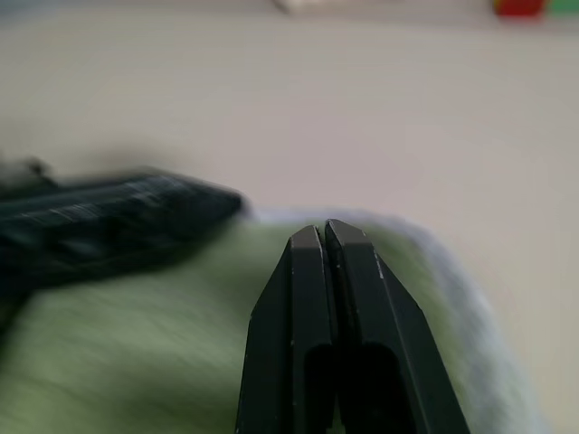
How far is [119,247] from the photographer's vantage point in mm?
101

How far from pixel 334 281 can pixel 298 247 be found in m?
0.011

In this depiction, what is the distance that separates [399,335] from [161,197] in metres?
0.078

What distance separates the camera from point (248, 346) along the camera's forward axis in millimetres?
61

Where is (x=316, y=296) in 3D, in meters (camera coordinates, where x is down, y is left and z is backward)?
(0.015, -0.005, -0.066)

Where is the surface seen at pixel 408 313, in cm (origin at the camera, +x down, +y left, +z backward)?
(1.8, -2.2, -6.5)

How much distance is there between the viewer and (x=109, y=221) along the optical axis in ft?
0.326

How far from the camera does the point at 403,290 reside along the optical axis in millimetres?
69

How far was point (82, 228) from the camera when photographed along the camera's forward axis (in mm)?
98

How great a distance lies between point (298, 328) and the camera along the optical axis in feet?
0.200

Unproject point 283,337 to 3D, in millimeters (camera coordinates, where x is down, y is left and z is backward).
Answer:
(21, 1, -62)

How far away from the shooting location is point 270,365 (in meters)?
0.058

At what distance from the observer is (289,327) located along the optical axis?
0.063 meters

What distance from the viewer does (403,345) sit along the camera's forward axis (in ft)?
0.192
